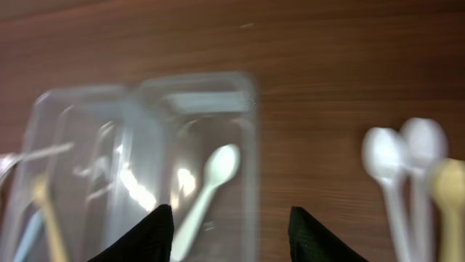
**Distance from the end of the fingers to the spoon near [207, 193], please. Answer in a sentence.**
From the end effector fingertips to the spoon near [207, 193] it is 21.7 centimeters.

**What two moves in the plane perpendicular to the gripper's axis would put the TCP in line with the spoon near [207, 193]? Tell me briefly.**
The gripper should go 3.1 centimeters left and 12.9 centimeters down.

